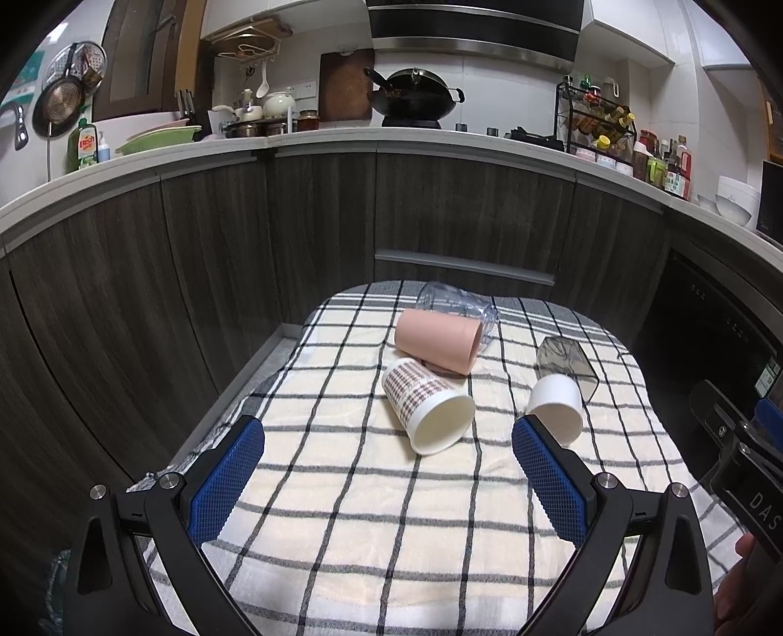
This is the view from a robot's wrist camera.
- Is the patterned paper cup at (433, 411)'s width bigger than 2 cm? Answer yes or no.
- yes
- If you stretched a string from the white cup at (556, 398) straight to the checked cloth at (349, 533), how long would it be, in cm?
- Approximately 23.3 cm.
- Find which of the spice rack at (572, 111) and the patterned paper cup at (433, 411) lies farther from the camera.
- The spice rack, it's more distant.
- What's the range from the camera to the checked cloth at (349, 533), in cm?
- About 21.0 cm from the camera.
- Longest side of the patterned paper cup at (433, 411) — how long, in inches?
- About 4.1 in, I think.
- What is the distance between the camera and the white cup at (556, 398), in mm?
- Estimated at 266 mm.
